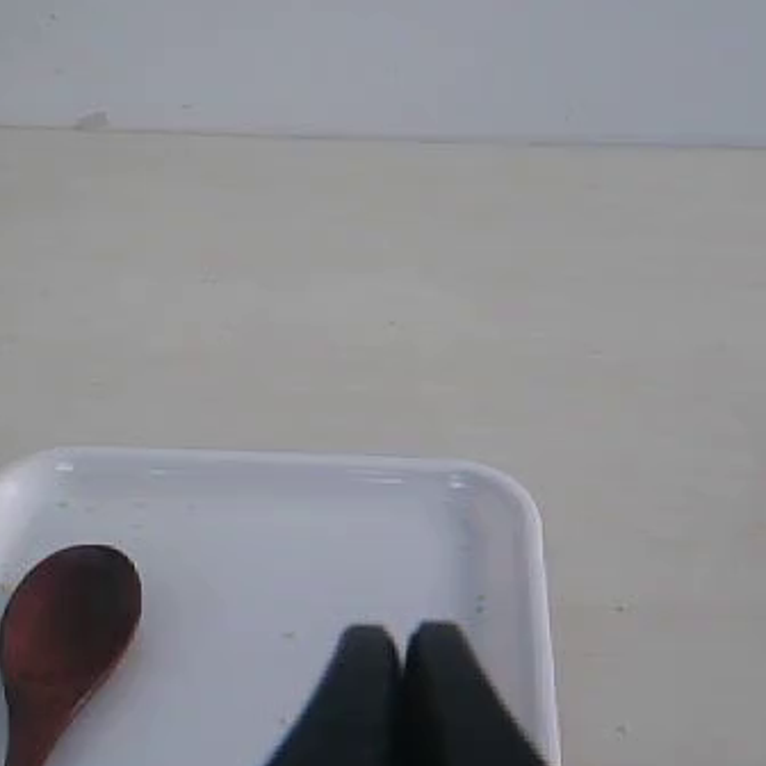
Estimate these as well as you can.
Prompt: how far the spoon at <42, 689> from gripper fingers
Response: 9.0 in.

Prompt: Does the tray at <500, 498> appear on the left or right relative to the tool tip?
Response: Right.

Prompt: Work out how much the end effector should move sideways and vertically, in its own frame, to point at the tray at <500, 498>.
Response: Right 1.3 in / down 3.9 in.

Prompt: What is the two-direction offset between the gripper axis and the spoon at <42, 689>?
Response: Left 4.0 in / down 4.5 in.

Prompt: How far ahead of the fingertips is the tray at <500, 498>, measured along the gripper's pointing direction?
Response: 10.2 in.

